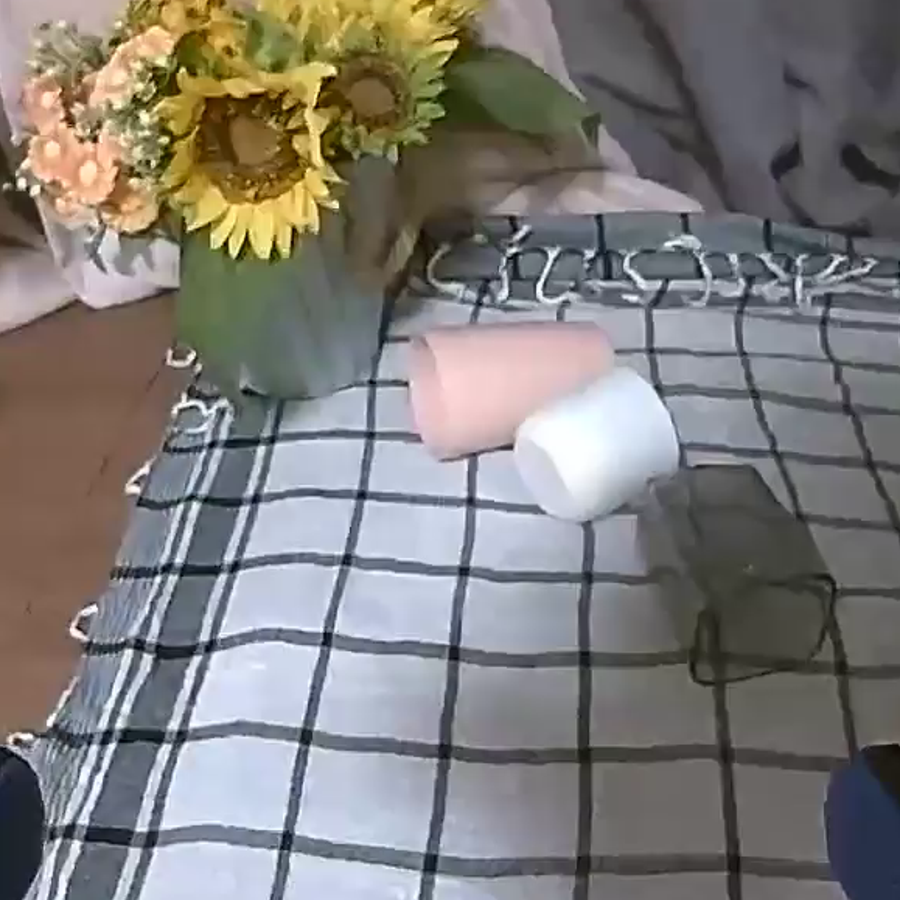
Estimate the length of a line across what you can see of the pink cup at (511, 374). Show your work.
Real span ≈ 5.9 cm
Edges: (506, 325), (517, 430)
Span in the image = √((517 − 506)² + (430 − 325)²) = 106 px
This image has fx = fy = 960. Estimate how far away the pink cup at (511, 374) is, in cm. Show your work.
Depth = focal length × real span ÷ span in the image = 960 × 5.9 ÷ 106 = 53.4 cm
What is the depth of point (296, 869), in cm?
35.7
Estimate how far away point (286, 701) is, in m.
0.421
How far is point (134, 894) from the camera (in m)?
0.349
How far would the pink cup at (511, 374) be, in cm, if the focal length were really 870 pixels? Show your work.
Depth = focal length × real span ÷ span in the image = 870 × 5.9 ÷ 106 = 48.4 cm
